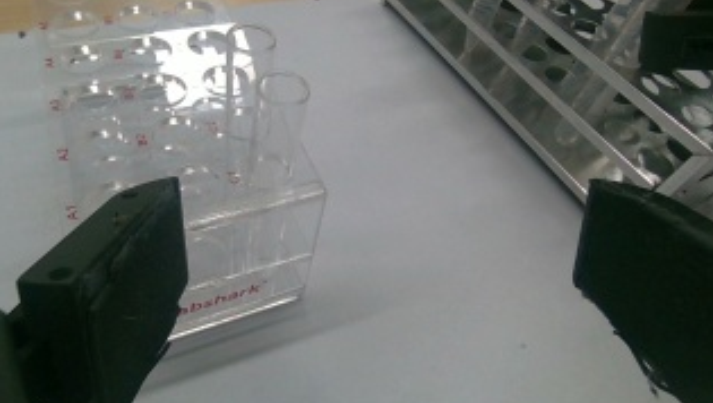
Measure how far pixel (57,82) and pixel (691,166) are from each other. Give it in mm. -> 259 mm
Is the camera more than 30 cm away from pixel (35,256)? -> nope
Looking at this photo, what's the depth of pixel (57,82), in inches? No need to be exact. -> 7 in
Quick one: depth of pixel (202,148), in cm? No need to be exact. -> 16 cm
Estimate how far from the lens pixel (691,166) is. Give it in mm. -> 221 mm
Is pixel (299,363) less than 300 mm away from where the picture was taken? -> yep
